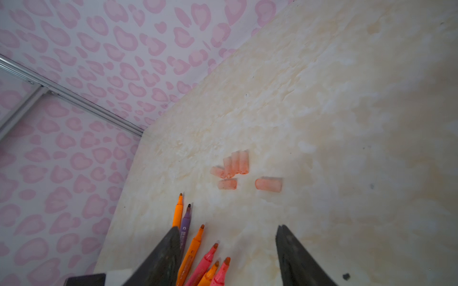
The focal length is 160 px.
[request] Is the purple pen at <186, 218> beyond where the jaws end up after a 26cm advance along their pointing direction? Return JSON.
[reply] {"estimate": false}
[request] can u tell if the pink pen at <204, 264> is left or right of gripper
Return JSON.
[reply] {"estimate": "left"}
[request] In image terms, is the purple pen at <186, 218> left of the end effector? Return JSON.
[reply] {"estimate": true}
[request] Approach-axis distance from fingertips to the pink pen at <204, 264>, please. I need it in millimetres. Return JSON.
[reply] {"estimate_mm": 80}
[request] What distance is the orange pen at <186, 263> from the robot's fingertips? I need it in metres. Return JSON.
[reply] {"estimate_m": 0.232}
